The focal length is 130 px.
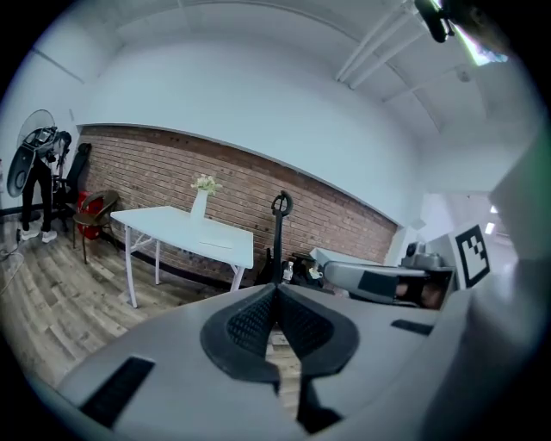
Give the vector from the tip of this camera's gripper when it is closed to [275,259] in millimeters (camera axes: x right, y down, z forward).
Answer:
(-8, 200, 682)

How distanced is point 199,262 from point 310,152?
1.564m

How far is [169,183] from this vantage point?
41.18 inches

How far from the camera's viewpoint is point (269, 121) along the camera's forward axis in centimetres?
101.1

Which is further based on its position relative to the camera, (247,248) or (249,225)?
(249,225)

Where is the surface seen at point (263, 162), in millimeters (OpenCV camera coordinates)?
(-116, -548, 1191)

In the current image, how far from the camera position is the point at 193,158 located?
1.063 metres

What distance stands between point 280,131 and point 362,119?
1.089 m

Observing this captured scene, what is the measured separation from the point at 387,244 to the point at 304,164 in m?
1.875

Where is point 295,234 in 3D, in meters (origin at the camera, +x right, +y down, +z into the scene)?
(0.217, 0.164, 1.353)

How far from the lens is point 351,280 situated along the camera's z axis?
10.8 centimetres

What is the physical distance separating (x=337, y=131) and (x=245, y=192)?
1.148 metres

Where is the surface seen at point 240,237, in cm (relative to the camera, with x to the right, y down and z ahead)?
(-24.0, 12.6, 88.3)

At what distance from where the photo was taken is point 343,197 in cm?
140.2

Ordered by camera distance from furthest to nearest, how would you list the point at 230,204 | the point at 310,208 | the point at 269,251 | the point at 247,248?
the point at 310,208, the point at 230,204, the point at 269,251, the point at 247,248

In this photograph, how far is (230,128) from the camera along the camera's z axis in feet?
3.164

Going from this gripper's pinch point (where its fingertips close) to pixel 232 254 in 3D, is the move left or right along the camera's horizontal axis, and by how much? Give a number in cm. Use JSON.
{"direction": "left", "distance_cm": 20.3}

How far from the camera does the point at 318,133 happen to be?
43.36 inches

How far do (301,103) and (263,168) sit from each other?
77.9cm

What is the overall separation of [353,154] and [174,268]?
90.49 inches

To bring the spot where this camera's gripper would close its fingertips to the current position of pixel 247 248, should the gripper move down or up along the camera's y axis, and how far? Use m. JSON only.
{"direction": "down", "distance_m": 0.114}

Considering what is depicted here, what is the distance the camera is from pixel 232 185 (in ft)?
3.837

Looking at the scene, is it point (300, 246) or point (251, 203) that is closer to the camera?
point (251, 203)

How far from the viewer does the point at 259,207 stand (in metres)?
1.245

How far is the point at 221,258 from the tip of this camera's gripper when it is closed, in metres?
0.476

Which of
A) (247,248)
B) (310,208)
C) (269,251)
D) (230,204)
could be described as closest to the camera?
(247,248)
